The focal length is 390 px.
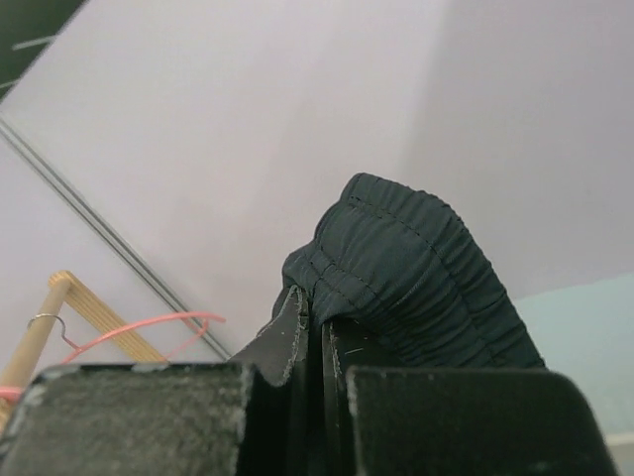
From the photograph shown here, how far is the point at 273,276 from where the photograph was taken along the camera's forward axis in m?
0.997

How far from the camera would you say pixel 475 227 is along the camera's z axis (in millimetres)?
774

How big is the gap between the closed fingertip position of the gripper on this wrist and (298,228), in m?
0.734

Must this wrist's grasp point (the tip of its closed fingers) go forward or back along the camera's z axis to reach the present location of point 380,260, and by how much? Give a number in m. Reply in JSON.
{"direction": "back", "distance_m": 0.030}

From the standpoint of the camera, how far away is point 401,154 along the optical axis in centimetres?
71.5

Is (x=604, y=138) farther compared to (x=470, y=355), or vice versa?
(x=604, y=138)

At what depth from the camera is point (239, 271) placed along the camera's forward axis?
101.6 centimetres

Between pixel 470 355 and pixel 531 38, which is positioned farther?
pixel 531 38

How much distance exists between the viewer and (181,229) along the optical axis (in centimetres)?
97.0

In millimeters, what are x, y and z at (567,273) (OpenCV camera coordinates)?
(508, 67, 792)

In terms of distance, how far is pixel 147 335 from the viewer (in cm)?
104.5

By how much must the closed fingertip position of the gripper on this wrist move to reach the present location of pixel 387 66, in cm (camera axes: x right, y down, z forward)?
(10.9, -29.9, 47.8)

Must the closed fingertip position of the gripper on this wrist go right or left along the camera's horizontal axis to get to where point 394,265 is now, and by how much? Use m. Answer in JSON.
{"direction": "right", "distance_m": 0.024}

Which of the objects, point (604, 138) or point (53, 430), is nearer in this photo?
point (53, 430)

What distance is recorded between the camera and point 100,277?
3.257 feet

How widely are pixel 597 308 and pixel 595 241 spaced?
5.02 inches

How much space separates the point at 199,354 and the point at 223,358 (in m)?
0.096

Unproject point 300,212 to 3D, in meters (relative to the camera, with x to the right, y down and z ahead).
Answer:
(-0.045, -0.061, 0.852)

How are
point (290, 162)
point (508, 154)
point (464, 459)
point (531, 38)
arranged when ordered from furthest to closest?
point (290, 162)
point (508, 154)
point (531, 38)
point (464, 459)

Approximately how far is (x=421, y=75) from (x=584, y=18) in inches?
8.95

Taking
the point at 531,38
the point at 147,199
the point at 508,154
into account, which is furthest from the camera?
the point at 147,199

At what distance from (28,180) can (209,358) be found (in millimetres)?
676

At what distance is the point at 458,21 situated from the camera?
56.7 centimetres

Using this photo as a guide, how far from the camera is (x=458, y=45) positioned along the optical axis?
58.6 cm

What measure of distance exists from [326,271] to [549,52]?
0.622 metres

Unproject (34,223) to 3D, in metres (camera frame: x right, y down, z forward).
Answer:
(-0.676, -0.040, 0.901)

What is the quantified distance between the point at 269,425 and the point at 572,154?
2.480 ft
